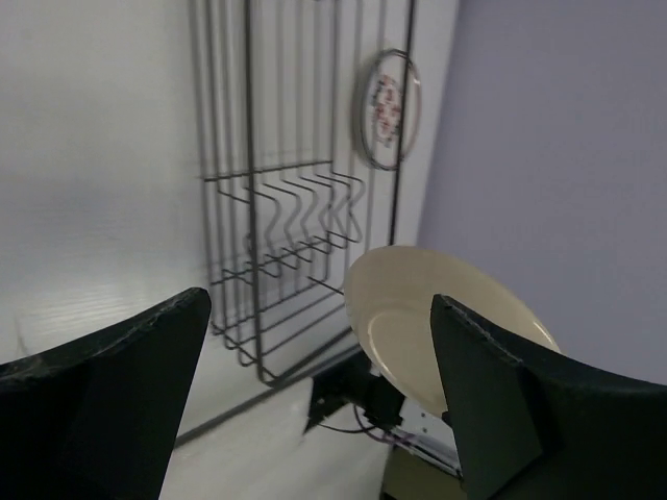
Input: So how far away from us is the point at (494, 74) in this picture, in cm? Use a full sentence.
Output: The distance between the lens and the point at (494, 74) is 82.5 cm.
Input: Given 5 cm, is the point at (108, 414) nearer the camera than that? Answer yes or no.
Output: No
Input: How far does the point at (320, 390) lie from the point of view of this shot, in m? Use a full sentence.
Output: Looking through the camera, the point at (320, 390) is about 0.690 m away.
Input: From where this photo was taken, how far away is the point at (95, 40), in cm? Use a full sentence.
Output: From the viewpoint of this photo, the point at (95, 40) is 30.1 cm away.
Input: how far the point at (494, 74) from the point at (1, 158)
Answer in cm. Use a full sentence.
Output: In the real scene, the point at (494, 74) and the point at (1, 158) are separated by 83.6 cm, point to point.
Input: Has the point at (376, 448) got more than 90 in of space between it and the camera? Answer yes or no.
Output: No
